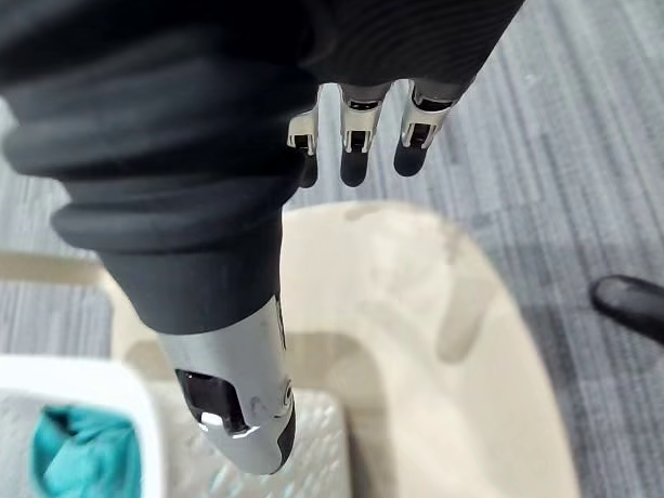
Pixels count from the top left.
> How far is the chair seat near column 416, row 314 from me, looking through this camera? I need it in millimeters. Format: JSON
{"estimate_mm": 224}
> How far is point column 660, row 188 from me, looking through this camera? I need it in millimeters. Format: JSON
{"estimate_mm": 503}
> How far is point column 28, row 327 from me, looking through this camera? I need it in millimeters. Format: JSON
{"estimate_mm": 1023}
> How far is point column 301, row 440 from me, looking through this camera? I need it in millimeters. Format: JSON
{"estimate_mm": 176}
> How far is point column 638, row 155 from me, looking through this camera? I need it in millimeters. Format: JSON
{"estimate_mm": 524}
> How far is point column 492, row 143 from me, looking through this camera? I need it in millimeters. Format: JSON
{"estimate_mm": 616}
